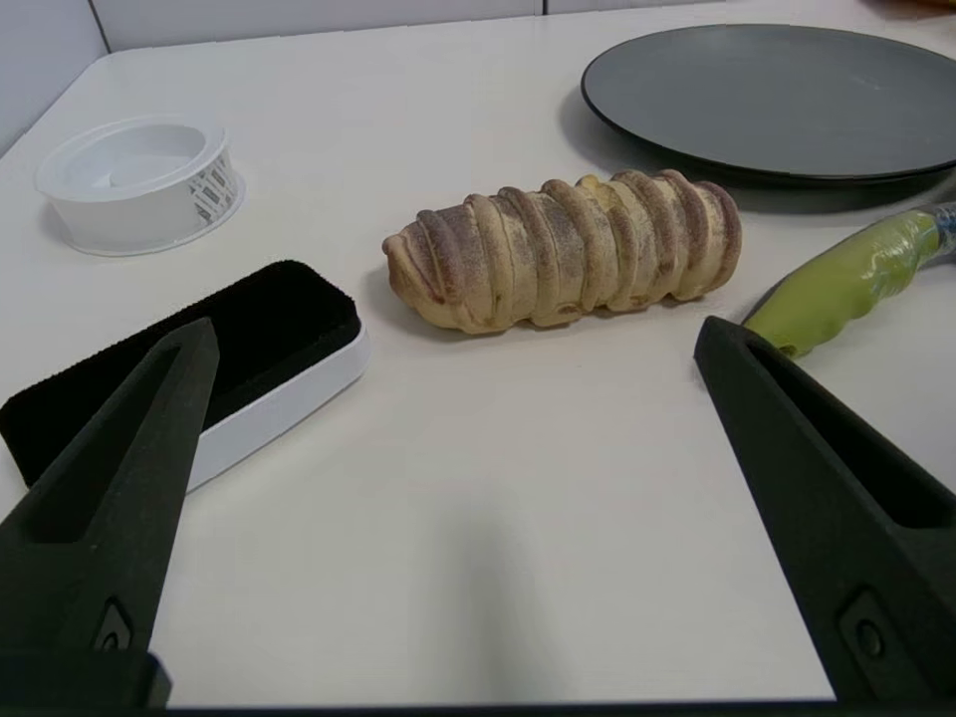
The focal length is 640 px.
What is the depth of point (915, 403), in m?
0.226
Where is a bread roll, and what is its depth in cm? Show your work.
Location: (568, 250)
Endpoints: (389, 280), (740, 222)
Size in pixels = √((740 - 389)² + (280 - 222)²) = 356 px
True size ≈ 14.3 cm
Distance = focal length × true size / size in pixels = 640 × 14.3 / 356 = 25.7 cm
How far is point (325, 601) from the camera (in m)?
0.188
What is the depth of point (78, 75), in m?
0.553
